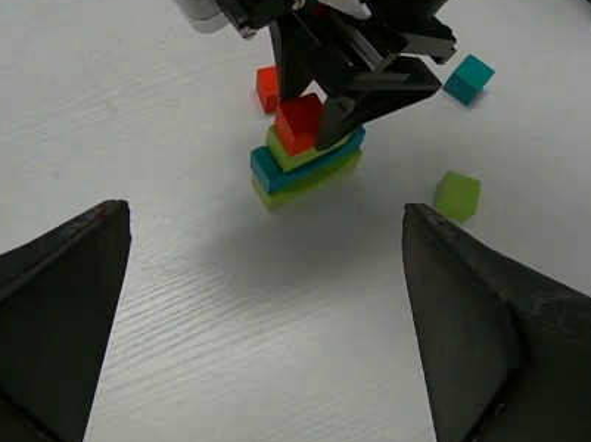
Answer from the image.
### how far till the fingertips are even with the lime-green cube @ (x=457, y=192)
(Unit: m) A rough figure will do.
Roughly 0.15 metres.

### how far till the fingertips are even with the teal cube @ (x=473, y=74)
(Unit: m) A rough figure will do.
Roughly 0.25 metres.

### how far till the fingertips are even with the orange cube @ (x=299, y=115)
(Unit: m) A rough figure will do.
Roughly 0.15 metres.

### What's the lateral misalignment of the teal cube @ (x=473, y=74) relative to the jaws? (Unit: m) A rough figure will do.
Estimate: 0.15 metres to the right.

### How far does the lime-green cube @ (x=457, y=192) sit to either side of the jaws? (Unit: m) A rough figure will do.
About 0.13 metres to the right, I think.

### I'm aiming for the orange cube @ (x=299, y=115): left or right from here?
That's right.

